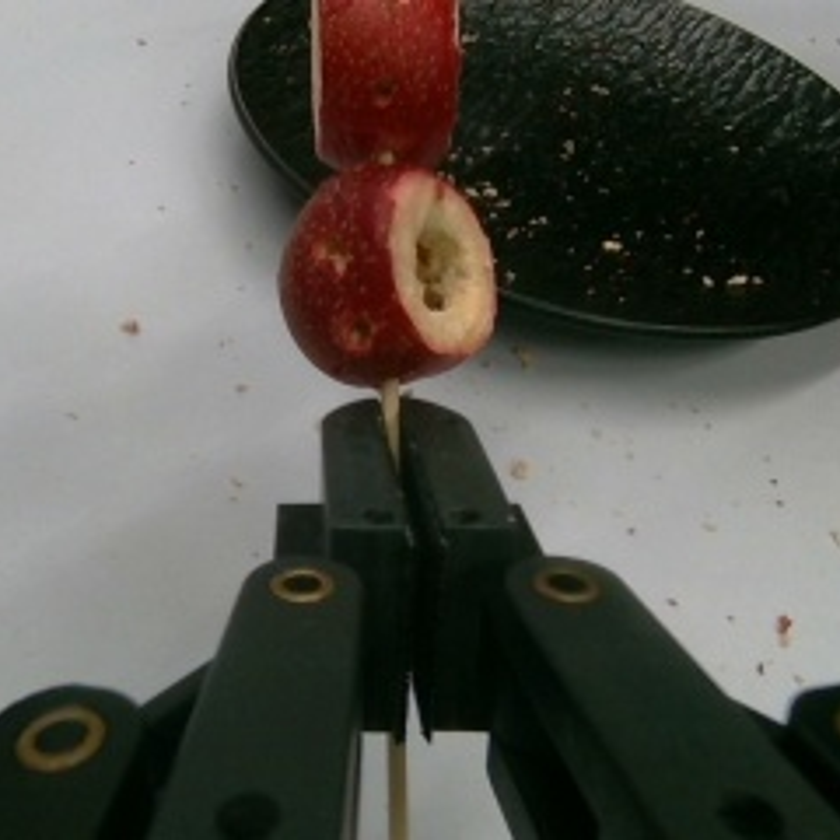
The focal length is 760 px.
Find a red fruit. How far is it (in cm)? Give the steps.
Pixel: (386, 260)
Opposite edges: (362, 170), (408, 378)
Size in the image = √((408 - 362)² + (378 - 170)²) = 213 px
True size ≈ 2.3 cm
Distance from the camera = focal length × true size / size in the image = 760 × 2.3 / 213 = 8.2 cm
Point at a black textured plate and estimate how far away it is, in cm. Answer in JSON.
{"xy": [684, 183], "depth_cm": 23.7}
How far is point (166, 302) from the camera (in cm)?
19.1
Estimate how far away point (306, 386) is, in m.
0.179
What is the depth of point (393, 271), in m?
0.077
